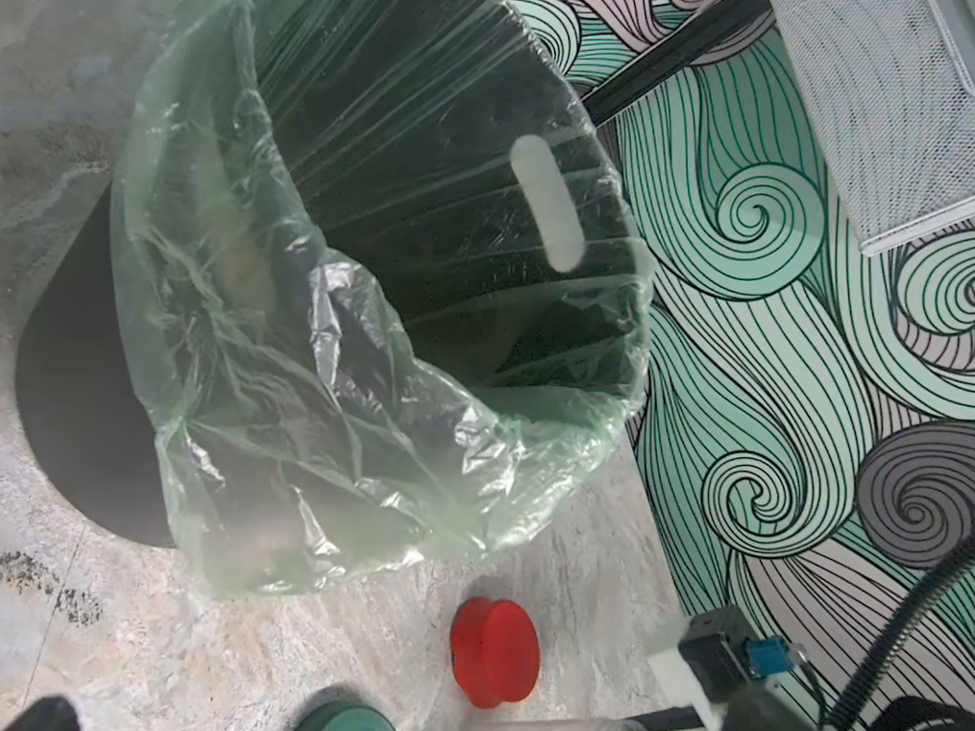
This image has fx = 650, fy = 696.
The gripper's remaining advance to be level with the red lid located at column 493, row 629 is 27 centimetres.
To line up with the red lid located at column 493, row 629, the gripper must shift right.
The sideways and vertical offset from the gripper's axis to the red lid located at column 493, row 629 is 7 centimetres to the right and 29 centimetres down.
